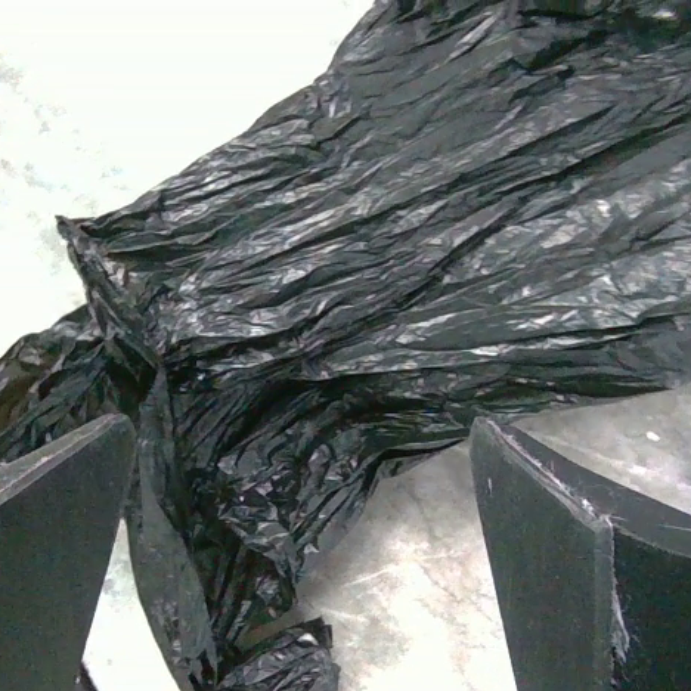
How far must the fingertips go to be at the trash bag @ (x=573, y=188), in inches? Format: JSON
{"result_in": 4.0}
